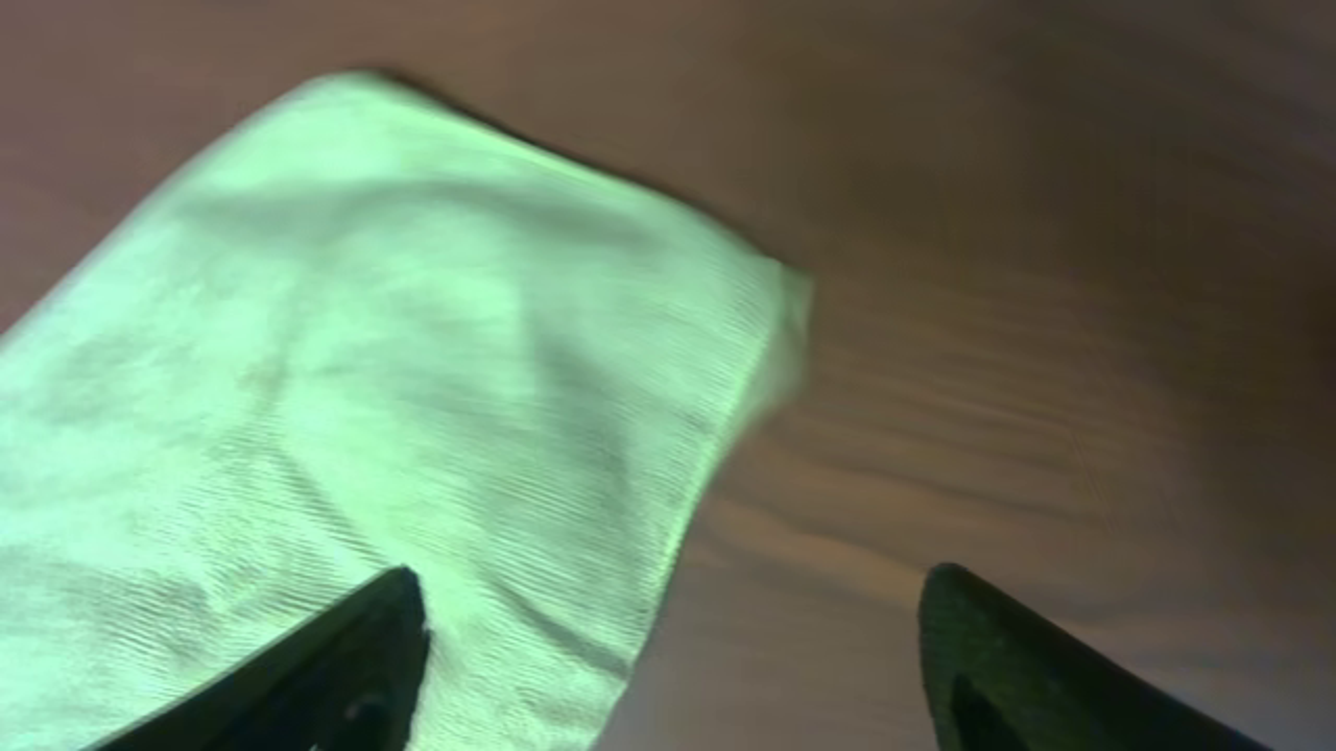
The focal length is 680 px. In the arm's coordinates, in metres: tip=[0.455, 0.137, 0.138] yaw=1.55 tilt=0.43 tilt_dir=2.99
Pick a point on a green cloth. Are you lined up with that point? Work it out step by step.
Green cloth: pixel (410, 351)
Going straight down, the gripper lands at: (640, 472)
Offset right in the image ≈ -0.080 m
Offset up in the image ≈ 0.042 m
Image right, in the arm's axes = (cos(yaw), sin(yaw)) = (cos(1.55), sin(1.55)) = (0.021, 1.000)
Image up, in the arm's axes = (-sin(yaw), cos(yaw)) = (-1.000, 0.021)
Move = offset right · image right + offset up · image up = -0.080 · (0.021, 1.000) + 0.042 · (-1.000, 0.021) = (-0.044, -0.079) m
Goal = tip + move = (0.455, 0.137) + (-0.044, -0.079) = (0.411, 0.058) m
Distance to move = √((-0.044)² + (-0.079)²) = 0.090 m
Lined up (within 0.02 m)? 0.090 ≥ 0.02, so no
